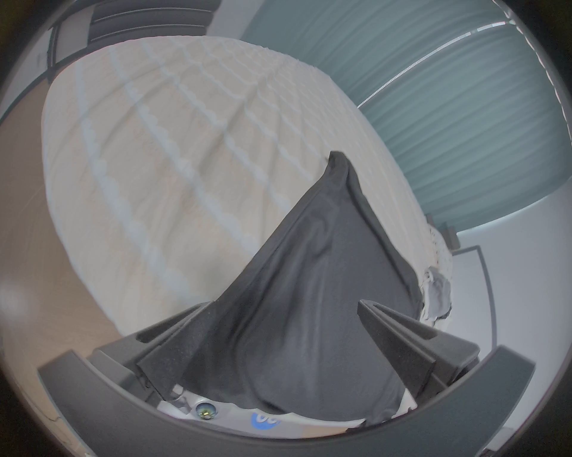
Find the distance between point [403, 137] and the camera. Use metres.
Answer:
Approx. 1.063 metres
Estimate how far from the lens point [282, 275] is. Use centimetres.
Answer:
Approx. 16.8 centimetres
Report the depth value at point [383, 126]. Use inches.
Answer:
Approx. 43.6 inches
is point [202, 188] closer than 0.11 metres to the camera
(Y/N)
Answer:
N
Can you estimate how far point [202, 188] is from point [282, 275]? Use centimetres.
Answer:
Approx. 12.8 centimetres
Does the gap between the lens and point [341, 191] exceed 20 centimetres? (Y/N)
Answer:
Y
